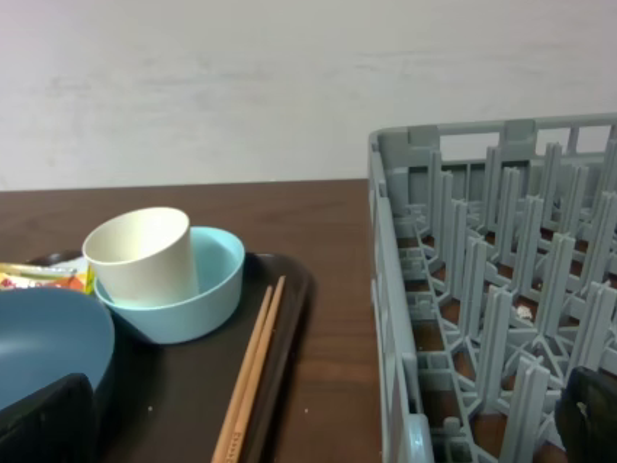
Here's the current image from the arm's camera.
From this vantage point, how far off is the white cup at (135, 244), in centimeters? Approximately 36.1 centimeters.
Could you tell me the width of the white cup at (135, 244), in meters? Approximately 0.066 meters.
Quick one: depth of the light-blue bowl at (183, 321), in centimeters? Approximately 34.7 centimeters.
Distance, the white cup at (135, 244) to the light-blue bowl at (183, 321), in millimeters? Approximately 71 millimeters.
